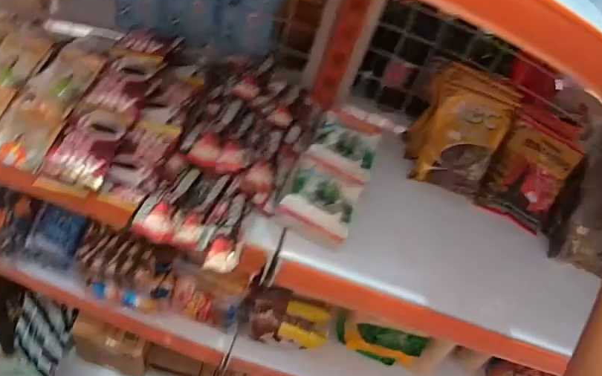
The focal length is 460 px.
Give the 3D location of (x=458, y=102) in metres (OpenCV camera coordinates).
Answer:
(0.234, -0.127, 0.638)

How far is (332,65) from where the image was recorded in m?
0.69

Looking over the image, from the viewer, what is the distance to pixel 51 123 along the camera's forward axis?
540 millimetres

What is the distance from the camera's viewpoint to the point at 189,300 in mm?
823

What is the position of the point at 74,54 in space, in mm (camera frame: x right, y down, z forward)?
(-342, -215, 623)

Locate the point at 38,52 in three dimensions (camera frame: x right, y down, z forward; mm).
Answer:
(-386, -217, 585)

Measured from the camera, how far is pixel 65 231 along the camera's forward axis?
0.79 m

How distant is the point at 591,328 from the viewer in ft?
0.96

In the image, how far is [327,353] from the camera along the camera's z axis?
89.8cm

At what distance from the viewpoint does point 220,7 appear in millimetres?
690

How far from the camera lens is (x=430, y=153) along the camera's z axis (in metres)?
0.69

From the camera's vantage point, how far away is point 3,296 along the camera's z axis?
0.97m
